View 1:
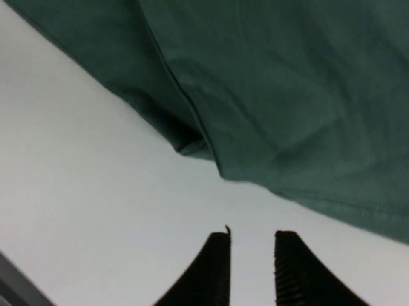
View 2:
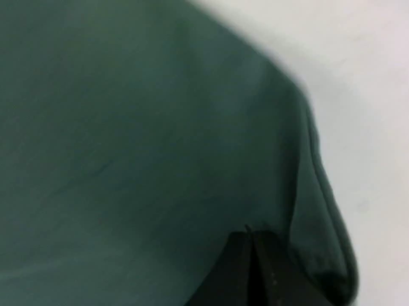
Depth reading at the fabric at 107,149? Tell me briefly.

In camera coordinates, the fabric at 107,149 has a depth of 13.9 cm.

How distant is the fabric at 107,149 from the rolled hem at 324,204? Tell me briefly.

The estimated distance from the fabric at 107,149 to the rolled hem at 324,204 is 7.7 cm.

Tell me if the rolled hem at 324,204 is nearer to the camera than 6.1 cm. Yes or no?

no

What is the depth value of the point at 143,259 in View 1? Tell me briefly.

Looking through the camera, the point at 143,259 in View 1 is about 23.2 cm away.

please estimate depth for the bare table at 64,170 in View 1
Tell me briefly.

The distance between the lens and the bare table at 64,170 in View 1 is 24.2 cm.

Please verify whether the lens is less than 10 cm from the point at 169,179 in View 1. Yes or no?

no

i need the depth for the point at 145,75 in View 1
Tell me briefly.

In camera coordinates, the point at 145,75 in View 1 has a depth of 22.5 cm.

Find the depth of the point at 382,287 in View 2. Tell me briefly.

The depth of the point at 382,287 in View 2 is 11.7 cm.

